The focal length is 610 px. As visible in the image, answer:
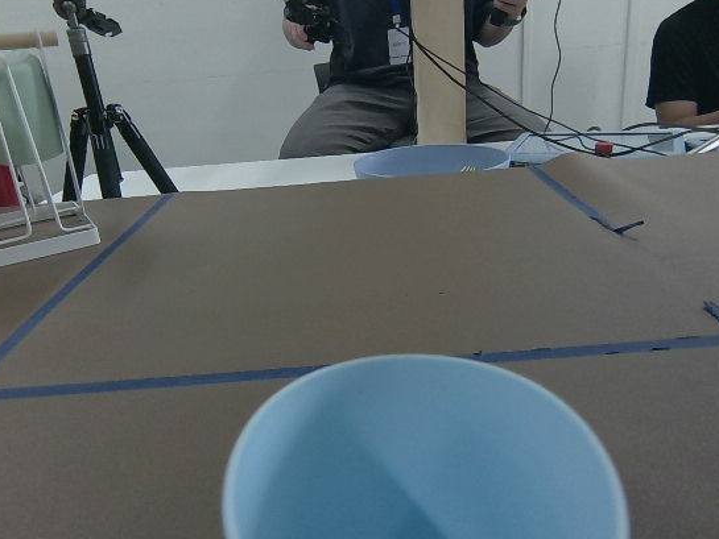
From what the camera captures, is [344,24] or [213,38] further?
[213,38]

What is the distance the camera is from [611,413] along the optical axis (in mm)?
260

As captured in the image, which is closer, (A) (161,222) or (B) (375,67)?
(A) (161,222)

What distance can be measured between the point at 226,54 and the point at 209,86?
13.9 centimetres

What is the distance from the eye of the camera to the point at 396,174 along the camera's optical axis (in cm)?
82.8

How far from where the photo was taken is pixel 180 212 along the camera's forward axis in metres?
0.605

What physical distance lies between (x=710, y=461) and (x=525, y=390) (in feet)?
0.338

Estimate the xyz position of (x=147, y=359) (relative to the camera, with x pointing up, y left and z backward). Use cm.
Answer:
(-4.9, 11.6, -33.6)

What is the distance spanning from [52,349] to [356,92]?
129.3 cm

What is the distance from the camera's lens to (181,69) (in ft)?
7.759

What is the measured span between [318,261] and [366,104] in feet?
3.723

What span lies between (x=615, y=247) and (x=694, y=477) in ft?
0.790

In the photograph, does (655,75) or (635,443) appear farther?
(655,75)

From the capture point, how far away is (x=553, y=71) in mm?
2442

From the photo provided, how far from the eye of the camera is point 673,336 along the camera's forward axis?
31.4 centimetres

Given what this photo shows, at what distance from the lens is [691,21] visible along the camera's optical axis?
5.056 ft

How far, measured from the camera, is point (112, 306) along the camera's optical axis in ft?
1.330

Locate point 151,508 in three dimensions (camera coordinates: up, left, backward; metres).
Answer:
(-0.089, 0.078, -0.230)

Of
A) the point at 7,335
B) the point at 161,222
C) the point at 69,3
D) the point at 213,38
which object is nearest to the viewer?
the point at 7,335

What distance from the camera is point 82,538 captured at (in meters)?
0.219

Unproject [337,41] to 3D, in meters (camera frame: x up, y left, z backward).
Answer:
(0.604, 0.059, -1.624)

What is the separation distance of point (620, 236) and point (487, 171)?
0.229 meters

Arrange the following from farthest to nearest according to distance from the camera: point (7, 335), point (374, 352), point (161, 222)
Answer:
point (161, 222), point (7, 335), point (374, 352)
